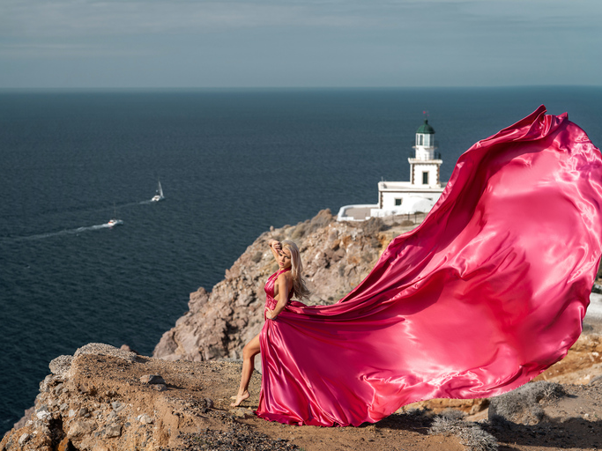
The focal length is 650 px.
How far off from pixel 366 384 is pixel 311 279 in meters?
22.4

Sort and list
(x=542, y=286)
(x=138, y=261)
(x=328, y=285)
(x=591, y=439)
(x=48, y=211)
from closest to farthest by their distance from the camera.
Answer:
(x=542, y=286)
(x=591, y=439)
(x=328, y=285)
(x=138, y=261)
(x=48, y=211)

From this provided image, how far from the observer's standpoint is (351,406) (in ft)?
29.6

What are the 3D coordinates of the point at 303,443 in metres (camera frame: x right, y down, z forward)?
(0.03, 2.75, 8.22)

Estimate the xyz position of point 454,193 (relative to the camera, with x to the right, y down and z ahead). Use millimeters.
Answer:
(2110, -442, 9009)

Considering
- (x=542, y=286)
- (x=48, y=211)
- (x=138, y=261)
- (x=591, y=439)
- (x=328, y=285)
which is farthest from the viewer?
(x=48, y=211)

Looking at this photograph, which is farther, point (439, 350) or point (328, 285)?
point (328, 285)

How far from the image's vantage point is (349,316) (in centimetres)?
931

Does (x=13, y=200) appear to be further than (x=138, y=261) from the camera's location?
Yes

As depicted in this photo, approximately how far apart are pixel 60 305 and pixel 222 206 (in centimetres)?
3258

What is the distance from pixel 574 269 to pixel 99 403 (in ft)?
23.2

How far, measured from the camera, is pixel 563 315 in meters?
8.36

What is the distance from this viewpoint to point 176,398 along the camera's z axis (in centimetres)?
930

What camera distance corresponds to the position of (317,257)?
32262mm

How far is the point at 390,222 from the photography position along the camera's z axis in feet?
120

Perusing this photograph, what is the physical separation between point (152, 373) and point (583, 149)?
7.69 meters

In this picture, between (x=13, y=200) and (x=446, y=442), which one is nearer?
(x=446, y=442)

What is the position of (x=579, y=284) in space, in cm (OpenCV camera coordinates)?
(349, 75, 823)

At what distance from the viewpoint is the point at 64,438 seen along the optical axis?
9547 mm

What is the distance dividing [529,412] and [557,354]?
381 centimetres

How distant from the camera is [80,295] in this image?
47848 millimetres

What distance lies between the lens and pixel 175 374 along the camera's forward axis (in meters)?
11.6

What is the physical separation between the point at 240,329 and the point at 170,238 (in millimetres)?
33480
